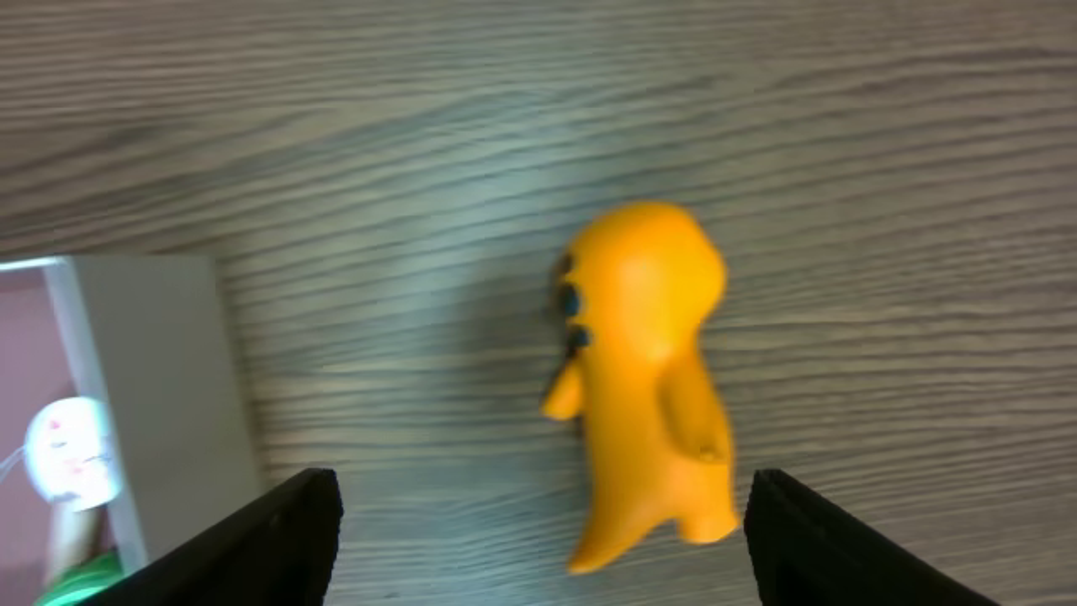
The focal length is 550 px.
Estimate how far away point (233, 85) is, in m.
0.246
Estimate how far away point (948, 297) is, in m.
0.272
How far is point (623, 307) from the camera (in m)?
0.206
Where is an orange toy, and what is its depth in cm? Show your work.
Location: (641, 270)
Opposite edges: (627, 206), (644, 534)
Span in the image = sqrt((644 - 627)**2 + (534 - 206)**2) = 328 px
Physical span ~ 12.8 cm
Depth = focal length * physical span / span in the image = 550 * 12.8 / 328 = 21.5 cm
